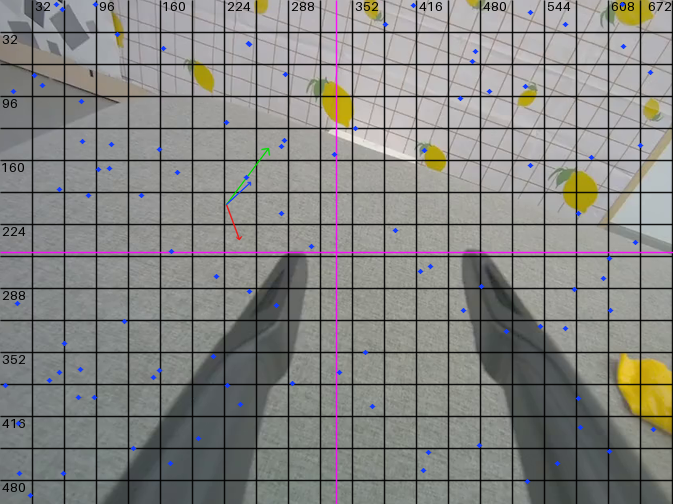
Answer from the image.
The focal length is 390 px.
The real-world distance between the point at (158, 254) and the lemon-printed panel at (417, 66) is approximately 73.5cm.
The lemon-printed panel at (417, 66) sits 79.4cm from the camera.
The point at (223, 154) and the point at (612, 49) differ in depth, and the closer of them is the point at (223, 154).
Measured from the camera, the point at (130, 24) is 93.2cm away.
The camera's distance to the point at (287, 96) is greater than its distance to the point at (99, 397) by 75.1cm.
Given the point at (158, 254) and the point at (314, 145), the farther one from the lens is the point at (314, 145).
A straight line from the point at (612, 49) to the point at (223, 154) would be 76.2cm long.
